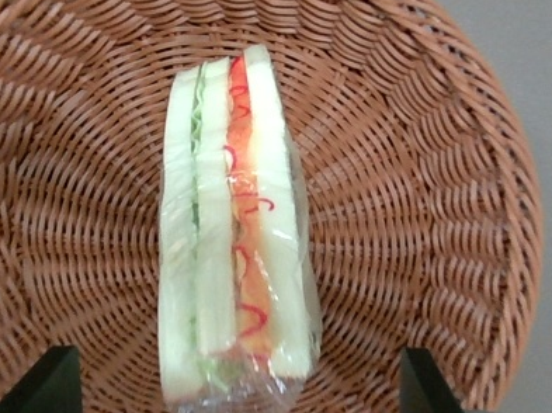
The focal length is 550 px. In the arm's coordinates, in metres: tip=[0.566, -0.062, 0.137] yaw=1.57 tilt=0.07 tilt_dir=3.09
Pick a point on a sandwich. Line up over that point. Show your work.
Sandwich: at (231, 266)
Going straight down, the gripper lands at: (245, 347)
Error right in the image ≈ -0.005 m
Error up in the image ≈ 0.024 m
Image right, in the arm's axes = (cos(yaw), sin(yaw)) = (cos(1.57), sin(1.57)) = (0.001, 1.000)
Image up, in the arm's axes = (-sin(yaw), cos(yaw)) = (-1.000, 0.001)
Move = error right × image right + error up × image up = -0.005 × (0.001, 1.000) + 0.024 × (-1.000, 0.001) = (-0.024, -0.005) m
Target = tip + move = (0.566, -0.062) + (-0.024, -0.005) = (0.542, -0.067) m
Length of the move = √((-0.024)² + (-0.005)²) = 0.025 m
Lined up before the move (within 0.02 m)? 0.025 ≥ 0.02, so no
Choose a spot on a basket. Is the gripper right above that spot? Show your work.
Basket: at (423, 117)
Going straight down, the gripper lands at: (245, 347)
Error right in the image ≈ 0.081 m
Error up in the image ≈ 0.073 m
Image right, in the arm's axes = (cos(yaw), sin(yaw)) = (cos(1.57), sin(1.57)) = (0.001, 1.000)
Image up, in the arm's axes = (-sin(yaw), cos(yaw)) = (-1.000, 0.001)
Move = error right × image right + error up × image up = 0.081 × (0.001, 1.000) + 0.073 × (-1.000, 0.001) = (-0.073, 0.081) m
Target = tip + move = (0.566, -0.062) + (-0.073, 0.081) = (0.493, 0.019) m
Length of the move = √((-0.073)² + 0.081²) = 0.109 m
Lined up (within 0.02 m)? 0.109 ≥ 0.02, so no
